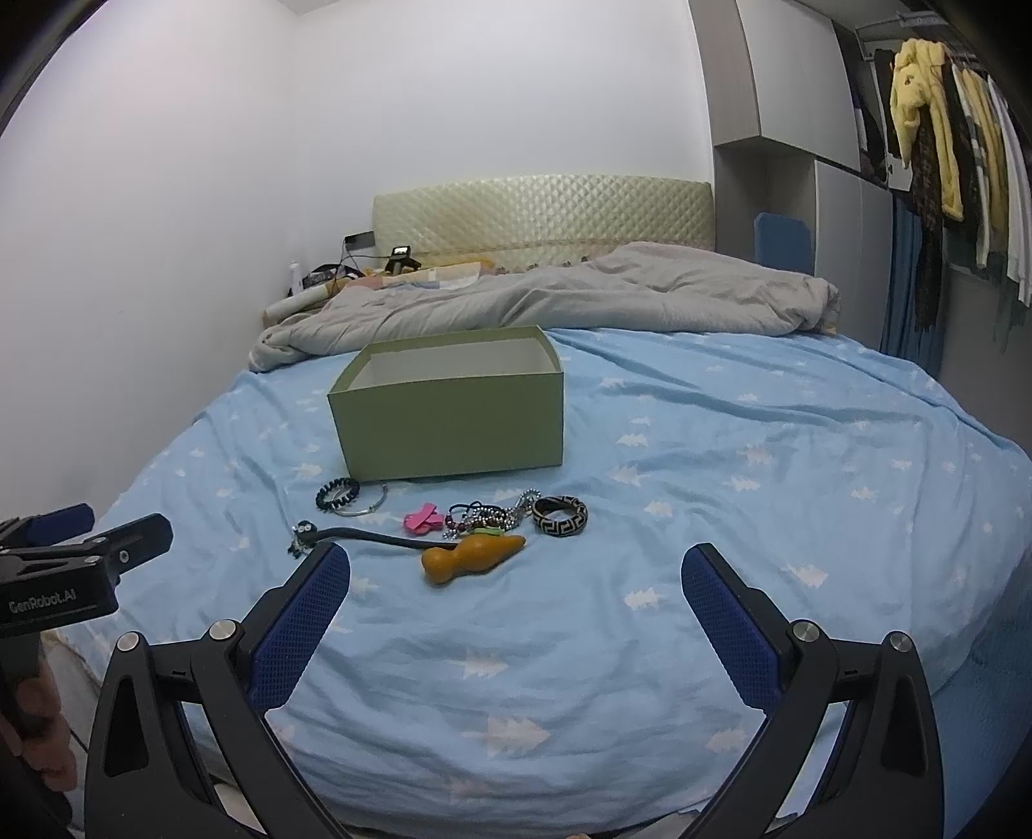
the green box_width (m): 0.231
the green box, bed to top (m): 0.104
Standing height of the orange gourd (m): 0.022
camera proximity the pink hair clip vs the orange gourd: orange gourd
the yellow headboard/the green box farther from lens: yellow headboard
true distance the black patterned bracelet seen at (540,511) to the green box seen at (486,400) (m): 0.117
